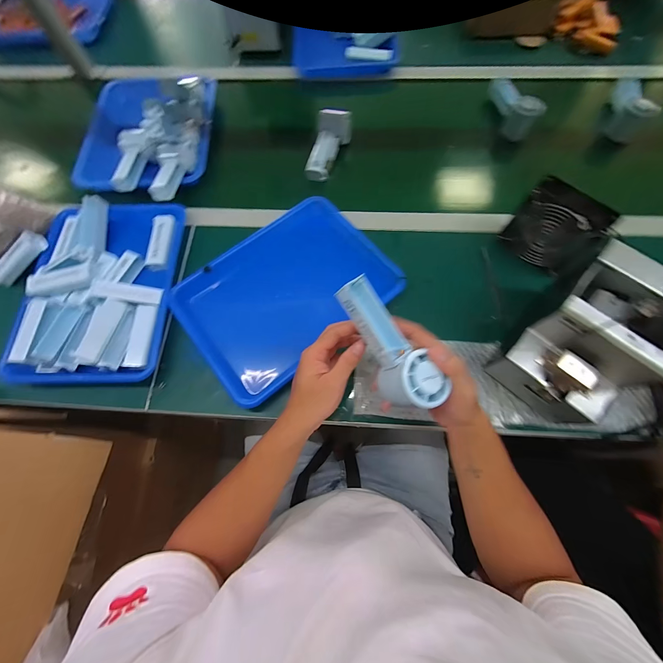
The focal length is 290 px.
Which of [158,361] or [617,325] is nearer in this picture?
[617,325]

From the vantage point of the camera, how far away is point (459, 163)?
744 mm

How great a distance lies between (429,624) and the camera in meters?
0.215

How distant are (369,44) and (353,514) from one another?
3.166 feet

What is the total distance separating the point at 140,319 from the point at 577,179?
1.033 metres

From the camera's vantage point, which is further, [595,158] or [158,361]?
[595,158]

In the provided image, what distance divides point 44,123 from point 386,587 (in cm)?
218.3

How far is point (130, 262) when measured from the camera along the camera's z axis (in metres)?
0.516

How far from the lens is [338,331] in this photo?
34.3 cm

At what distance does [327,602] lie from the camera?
227 millimetres

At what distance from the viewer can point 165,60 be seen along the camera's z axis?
1037mm

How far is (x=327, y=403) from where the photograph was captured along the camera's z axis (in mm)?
327

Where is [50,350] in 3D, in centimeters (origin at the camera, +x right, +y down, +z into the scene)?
(-42.0, 2.8, 44.0)

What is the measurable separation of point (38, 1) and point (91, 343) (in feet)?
2.598

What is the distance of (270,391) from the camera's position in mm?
433

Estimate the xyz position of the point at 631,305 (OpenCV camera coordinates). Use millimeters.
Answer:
(355, -31, 348)

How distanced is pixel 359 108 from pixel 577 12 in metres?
0.570

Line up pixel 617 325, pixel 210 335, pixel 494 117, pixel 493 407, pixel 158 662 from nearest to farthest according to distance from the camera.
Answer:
pixel 158 662 → pixel 617 325 → pixel 493 407 → pixel 210 335 → pixel 494 117

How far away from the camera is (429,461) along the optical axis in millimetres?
535

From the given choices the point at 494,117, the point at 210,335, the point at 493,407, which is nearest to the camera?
the point at 493,407

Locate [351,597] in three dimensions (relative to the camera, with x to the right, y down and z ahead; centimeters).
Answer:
(1.6, 21.1, 23.3)

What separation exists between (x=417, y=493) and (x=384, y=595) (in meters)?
0.314

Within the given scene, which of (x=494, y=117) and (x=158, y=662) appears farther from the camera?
(x=494, y=117)
